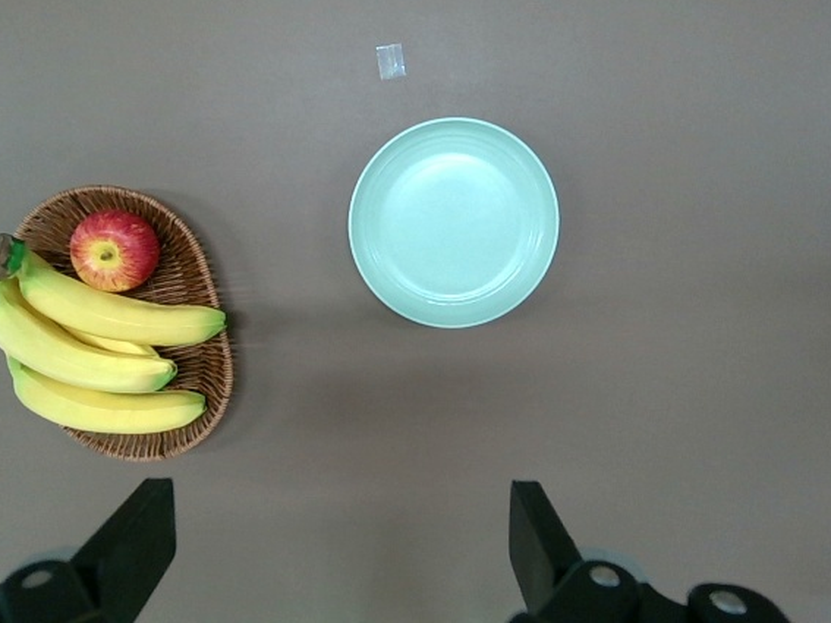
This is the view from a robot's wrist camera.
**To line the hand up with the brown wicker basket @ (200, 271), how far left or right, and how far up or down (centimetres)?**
16.3 centimeters to the left, 3.4 centimeters up

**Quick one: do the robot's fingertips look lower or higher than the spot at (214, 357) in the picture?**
lower

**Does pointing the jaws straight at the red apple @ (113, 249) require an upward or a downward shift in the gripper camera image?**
up

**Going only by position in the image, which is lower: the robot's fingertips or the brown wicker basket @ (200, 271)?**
the robot's fingertips

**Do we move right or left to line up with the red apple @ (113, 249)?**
left

